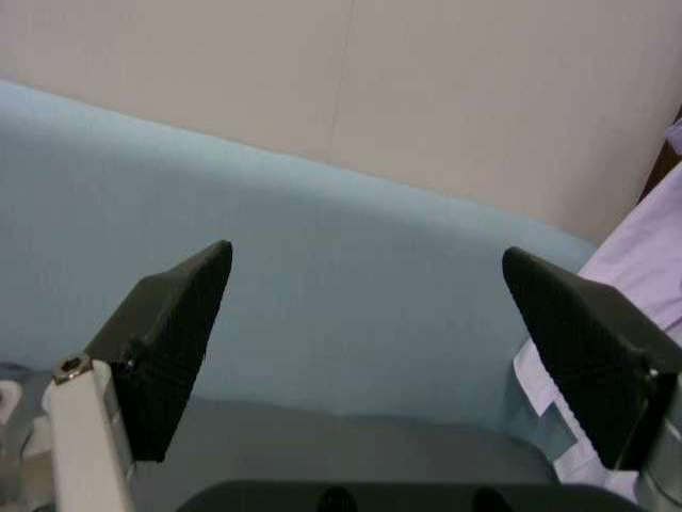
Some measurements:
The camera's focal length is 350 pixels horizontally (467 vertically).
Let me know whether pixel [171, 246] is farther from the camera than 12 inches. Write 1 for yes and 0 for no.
1

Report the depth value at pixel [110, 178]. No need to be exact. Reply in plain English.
Depth: 23 inches.

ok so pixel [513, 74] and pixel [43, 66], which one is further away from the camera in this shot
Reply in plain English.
My answer is pixel [513, 74].

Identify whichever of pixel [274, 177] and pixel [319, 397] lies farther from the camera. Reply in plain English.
Pixel [319, 397] is the more distant one.

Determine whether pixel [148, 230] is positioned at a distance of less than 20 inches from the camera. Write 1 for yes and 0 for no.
0

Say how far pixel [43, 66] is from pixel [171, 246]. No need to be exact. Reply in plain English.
Around 11 inches, point to point.

